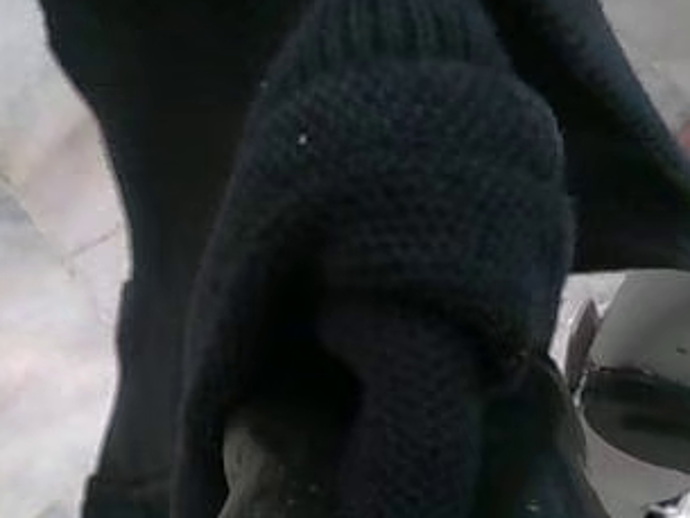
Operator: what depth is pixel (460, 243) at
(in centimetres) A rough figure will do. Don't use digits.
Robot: Six centimetres.
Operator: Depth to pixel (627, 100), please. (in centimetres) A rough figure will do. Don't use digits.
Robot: Nine centimetres.
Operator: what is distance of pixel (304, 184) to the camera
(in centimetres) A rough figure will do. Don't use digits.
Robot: Seven centimetres.
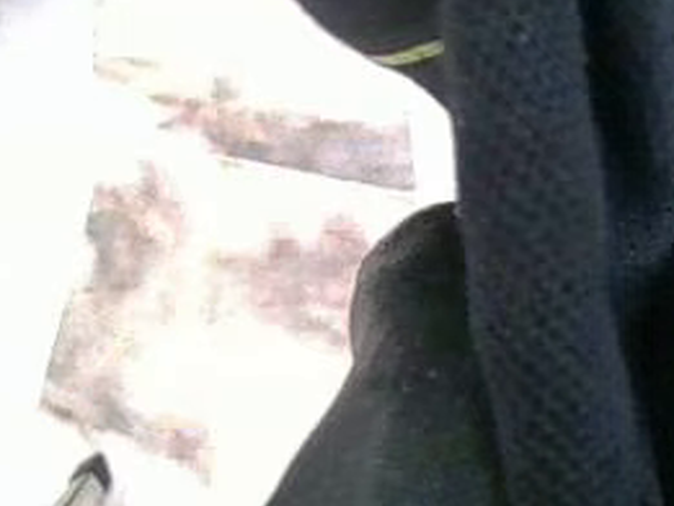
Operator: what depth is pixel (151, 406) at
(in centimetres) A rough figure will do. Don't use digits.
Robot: Eighty-six centimetres.
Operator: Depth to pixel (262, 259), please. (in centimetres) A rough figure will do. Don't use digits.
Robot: Eighty-nine centimetres.
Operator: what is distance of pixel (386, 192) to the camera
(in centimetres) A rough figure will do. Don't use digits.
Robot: Eighty-nine centimetres.
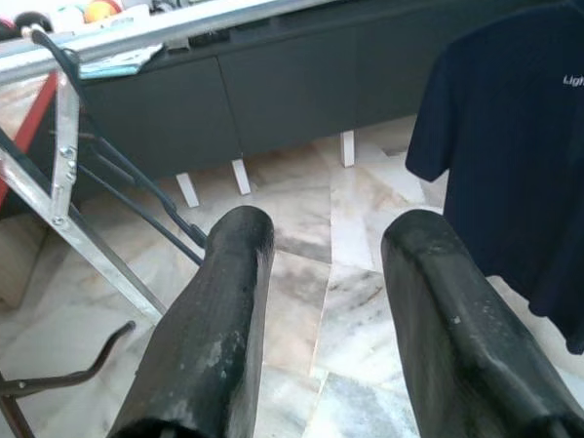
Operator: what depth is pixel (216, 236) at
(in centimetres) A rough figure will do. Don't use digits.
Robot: Nine centimetres.
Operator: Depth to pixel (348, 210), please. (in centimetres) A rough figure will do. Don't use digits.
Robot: One hundred twenty-eight centimetres.
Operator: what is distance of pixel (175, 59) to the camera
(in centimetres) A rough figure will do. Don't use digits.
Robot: Ninety-six centimetres.
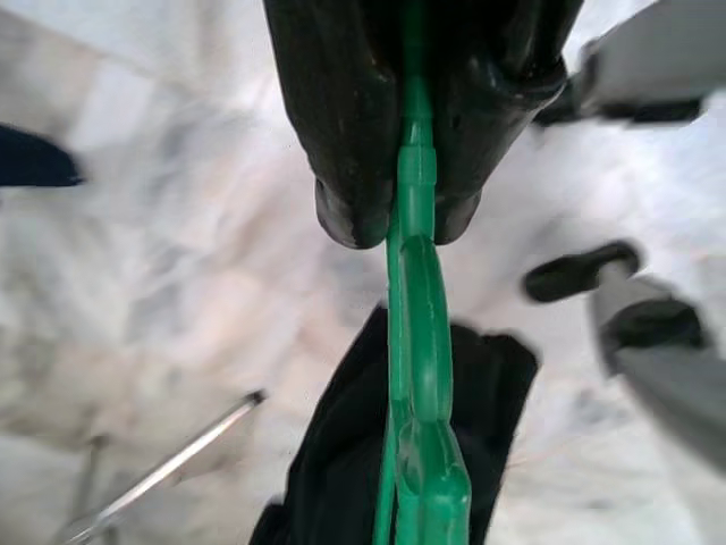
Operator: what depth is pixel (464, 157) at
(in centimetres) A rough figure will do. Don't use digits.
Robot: Seven centimetres.
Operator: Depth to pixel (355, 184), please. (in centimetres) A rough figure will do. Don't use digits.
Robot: Seven centimetres.
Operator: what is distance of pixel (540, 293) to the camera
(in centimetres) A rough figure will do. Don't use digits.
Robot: Seventy-five centimetres.
